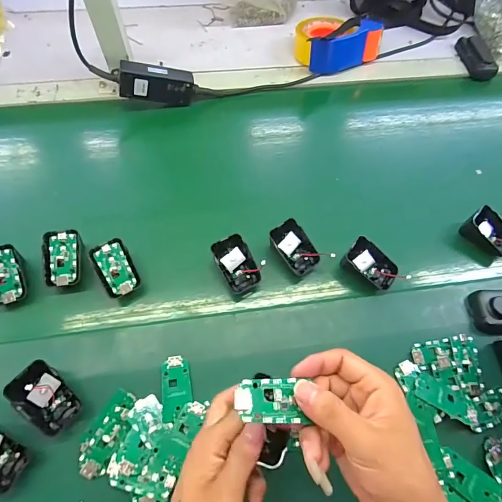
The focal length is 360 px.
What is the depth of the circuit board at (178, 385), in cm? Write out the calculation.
Edge pixels: (169, 356), (172, 422)
True span ≈ 7.1 cm
Span in the image = √((172 - 169)² + (422 - 356)²) = 66 px
Distance from the camera = focal length · true span / span in the image = 360 · 7.1 / 66 = 38.7 cm
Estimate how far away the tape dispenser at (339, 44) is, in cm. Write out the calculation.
Edge pixels: (294, 46), (380, 46)
True span ≈ 16.1 cm
Span in the image = 380 - 294 = 86 px
Distance from the camera = focal length · true span / span in the image = 360 · 16.1 / 86 = 67.4 cm
